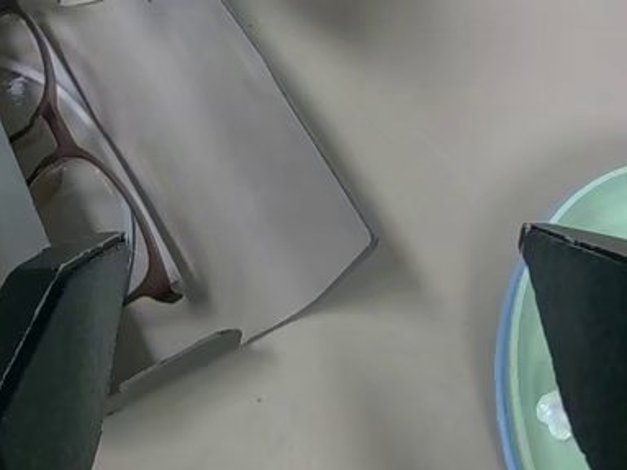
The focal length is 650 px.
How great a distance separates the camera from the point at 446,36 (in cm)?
26.8

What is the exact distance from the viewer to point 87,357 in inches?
3.26

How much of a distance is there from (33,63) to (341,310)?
0.448ft

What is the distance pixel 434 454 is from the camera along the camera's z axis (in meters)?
0.201

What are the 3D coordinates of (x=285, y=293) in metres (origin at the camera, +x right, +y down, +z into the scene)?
(-0.009, 0.018, 0.206)

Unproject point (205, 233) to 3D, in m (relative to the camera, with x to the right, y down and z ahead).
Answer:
(-0.035, -0.001, 0.208)

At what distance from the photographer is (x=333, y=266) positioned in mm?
213

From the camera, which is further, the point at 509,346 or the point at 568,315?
the point at 509,346

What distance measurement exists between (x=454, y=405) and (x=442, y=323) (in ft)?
0.083

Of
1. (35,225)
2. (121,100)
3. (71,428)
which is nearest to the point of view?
(71,428)

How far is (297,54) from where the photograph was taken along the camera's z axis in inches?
9.64

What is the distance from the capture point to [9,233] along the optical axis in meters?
0.176

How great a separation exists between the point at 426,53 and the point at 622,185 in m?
0.088

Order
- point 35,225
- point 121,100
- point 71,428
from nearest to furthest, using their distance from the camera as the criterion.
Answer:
point 71,428 < point 35,225 < point 121,100

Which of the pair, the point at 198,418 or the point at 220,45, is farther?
the point at 220,45

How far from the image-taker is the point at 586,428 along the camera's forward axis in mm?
89

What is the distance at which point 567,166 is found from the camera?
0.848 ft

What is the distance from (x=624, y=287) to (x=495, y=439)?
139 millimetres

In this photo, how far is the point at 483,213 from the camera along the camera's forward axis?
23.4 cm

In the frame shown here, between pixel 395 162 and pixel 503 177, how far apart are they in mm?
42

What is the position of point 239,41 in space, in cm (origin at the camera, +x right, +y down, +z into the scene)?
(-2.8, -7.4, 24.1)

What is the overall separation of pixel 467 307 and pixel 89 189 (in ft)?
0.426

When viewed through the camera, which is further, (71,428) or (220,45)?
(220,45)
